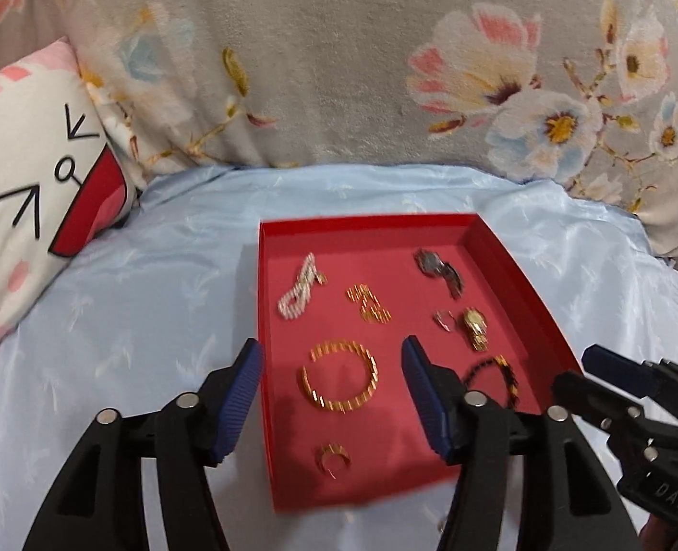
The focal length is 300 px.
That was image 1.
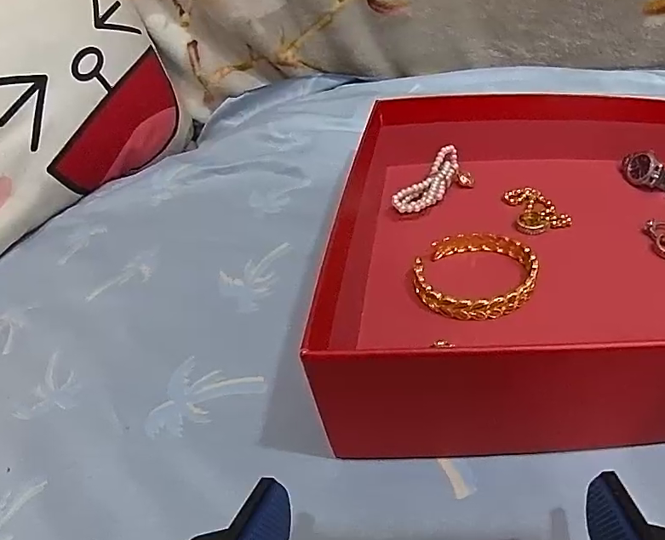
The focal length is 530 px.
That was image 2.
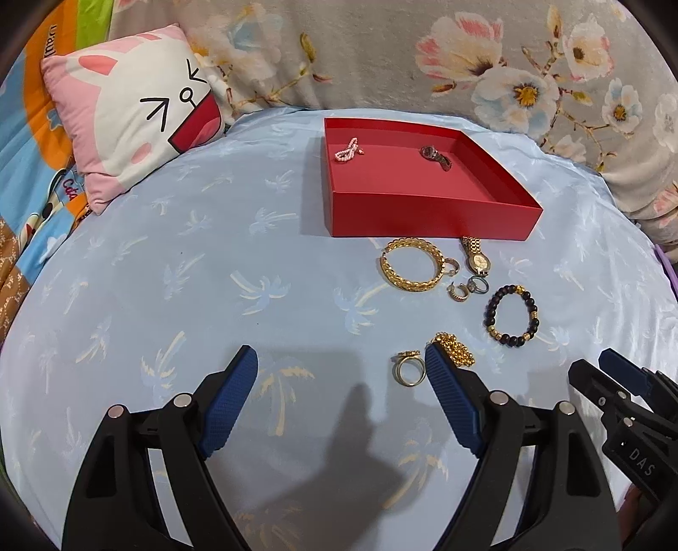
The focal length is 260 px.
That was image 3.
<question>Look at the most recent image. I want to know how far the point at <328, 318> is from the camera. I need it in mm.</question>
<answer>185 mm</answer>
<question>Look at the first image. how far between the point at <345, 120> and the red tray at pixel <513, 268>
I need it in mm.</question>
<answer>281 mm</answer>
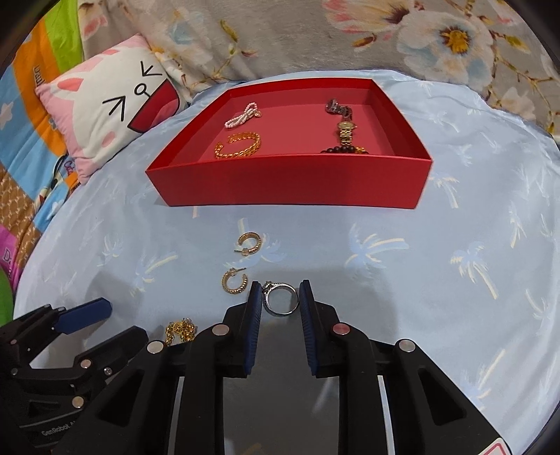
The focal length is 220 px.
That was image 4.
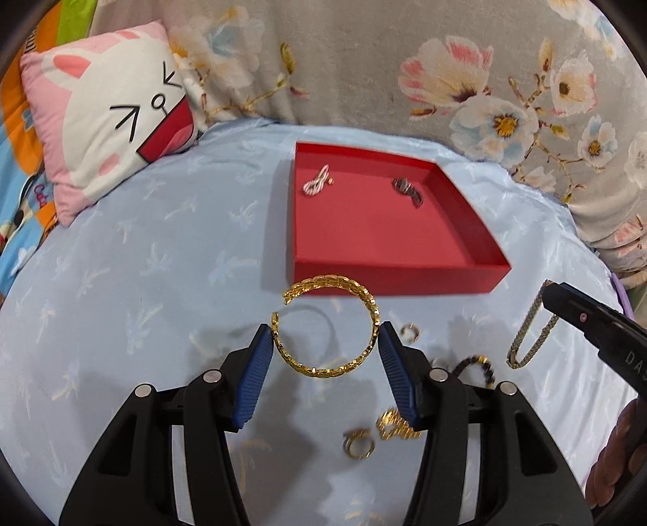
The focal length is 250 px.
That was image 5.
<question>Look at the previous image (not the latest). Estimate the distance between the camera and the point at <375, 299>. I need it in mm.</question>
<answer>121 mm</answer>
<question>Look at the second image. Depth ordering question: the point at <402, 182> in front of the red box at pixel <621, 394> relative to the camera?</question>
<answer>no</answer>
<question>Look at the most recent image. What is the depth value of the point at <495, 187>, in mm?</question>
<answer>411 mm</answer>
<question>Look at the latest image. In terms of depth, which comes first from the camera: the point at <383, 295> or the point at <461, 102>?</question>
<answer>the point at <383, 295></answer>
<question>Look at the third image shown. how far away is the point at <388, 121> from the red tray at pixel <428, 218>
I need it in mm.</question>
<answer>240 mm</answer>
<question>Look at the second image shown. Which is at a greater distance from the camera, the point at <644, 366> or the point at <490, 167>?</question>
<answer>the point at <490, 167></answer>
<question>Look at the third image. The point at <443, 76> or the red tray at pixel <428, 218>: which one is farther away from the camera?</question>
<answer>the point at <443, 76></answer>
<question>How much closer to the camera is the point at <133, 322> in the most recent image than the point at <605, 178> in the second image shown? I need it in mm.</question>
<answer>132 mm</answer>
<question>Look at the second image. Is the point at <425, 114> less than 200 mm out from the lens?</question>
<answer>no</answer>
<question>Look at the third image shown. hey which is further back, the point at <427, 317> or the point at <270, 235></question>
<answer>the point at <270, 235></answer>
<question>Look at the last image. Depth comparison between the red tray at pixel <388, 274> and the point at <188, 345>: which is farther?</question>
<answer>the red tray at pixel <388, 274></answer>
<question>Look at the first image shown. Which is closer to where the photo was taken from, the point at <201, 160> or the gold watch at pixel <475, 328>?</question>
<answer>the gold watch at pixel <475, 328></answer>
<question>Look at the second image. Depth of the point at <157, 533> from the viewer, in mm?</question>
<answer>154 mm</answer>
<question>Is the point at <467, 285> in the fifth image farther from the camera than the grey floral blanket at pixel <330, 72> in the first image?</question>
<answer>no</answer>
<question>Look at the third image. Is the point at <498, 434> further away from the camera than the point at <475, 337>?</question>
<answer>no</answer>
